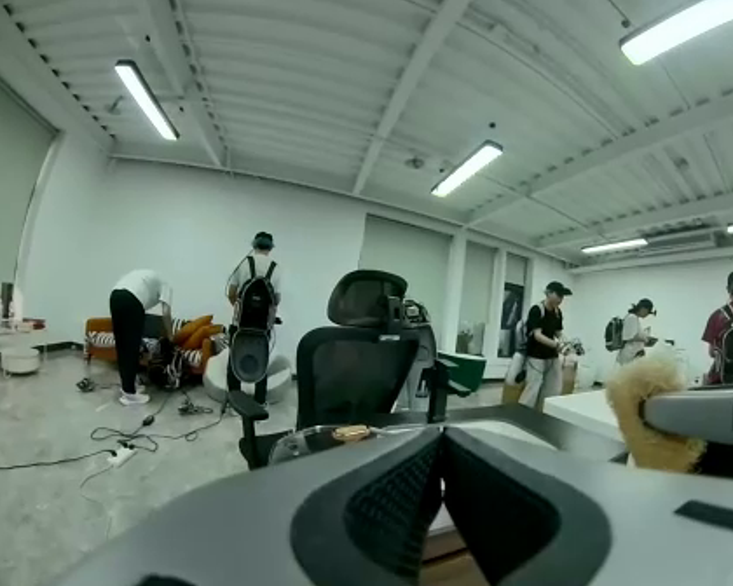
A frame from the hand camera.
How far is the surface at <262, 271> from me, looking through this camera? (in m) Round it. about 2.38 metres
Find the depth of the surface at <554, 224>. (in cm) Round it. about 353 centimetres
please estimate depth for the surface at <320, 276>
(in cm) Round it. about 379 centimetres
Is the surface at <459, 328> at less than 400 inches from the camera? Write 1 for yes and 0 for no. 1
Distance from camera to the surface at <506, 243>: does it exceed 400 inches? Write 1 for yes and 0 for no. 0
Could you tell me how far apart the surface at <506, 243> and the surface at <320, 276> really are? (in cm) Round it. about 340 centimetres
